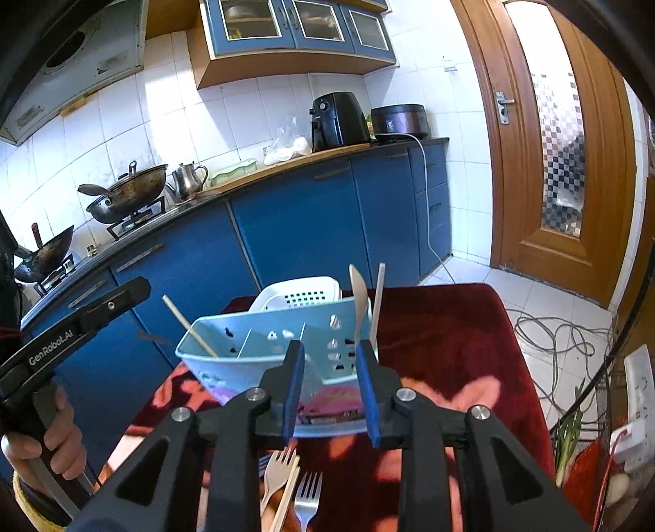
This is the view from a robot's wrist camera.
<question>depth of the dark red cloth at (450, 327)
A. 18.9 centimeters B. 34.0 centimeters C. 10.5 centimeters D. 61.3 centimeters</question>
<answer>B. 34.0 centimeters</answer>
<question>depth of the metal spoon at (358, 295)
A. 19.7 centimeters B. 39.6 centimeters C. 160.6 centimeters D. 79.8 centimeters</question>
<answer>A. 19.7 centimeters</answer>
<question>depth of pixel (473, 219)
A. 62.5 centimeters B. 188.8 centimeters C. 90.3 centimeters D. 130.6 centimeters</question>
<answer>D. 130.6 centimeters</answer>
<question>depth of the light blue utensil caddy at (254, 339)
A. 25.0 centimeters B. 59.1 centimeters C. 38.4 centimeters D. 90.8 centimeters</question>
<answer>A. 25.0 centimeters</answer>
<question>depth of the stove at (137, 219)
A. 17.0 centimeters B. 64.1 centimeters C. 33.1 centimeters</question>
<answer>B. 64.1 centimeters</answer>
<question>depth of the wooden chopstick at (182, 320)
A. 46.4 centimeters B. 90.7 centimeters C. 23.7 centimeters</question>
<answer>C. 23.7 centimeters</answer>
